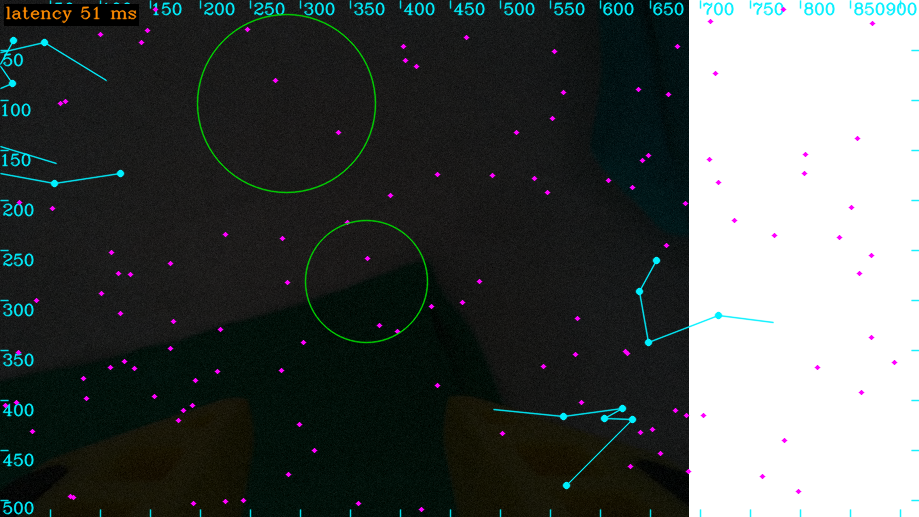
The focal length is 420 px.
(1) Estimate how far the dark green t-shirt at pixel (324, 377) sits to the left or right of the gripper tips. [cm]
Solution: 0.7 to the left
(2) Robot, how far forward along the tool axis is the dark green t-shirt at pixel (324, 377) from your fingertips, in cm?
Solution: 5.0
